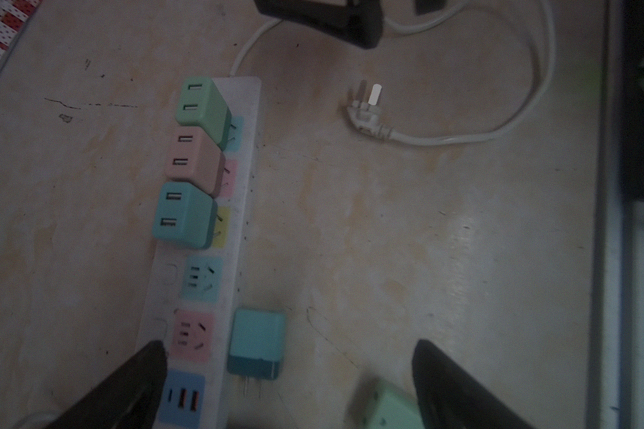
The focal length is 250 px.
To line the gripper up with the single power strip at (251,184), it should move 3.2 cm to the left and 0.3 cm up.
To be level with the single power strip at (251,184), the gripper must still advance 16.0 cm.
